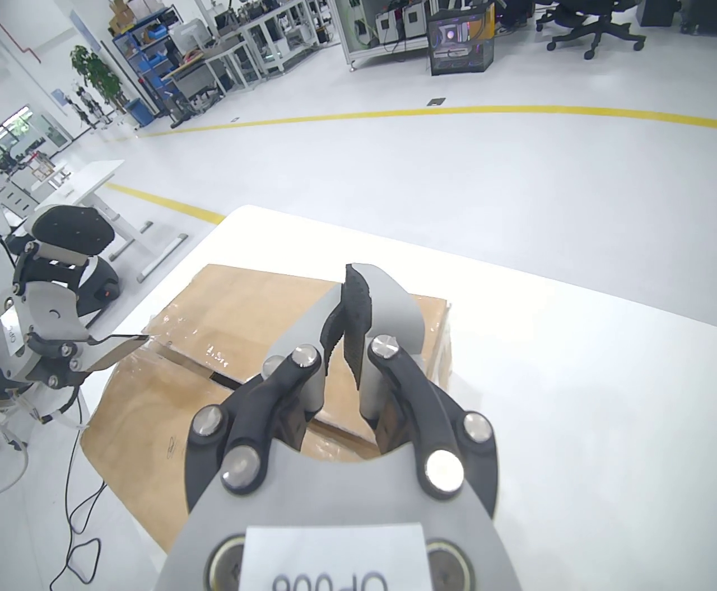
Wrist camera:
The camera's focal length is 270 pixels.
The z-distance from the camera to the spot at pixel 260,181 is 2170 millimeters.
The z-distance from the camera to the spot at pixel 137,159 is 3925 millimeters.
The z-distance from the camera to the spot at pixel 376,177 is 1692 millimeters.
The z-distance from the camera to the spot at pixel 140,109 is 4897 millimeters.
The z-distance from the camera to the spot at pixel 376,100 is 2356 millimeters.
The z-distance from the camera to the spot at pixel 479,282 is 389 millimeters.
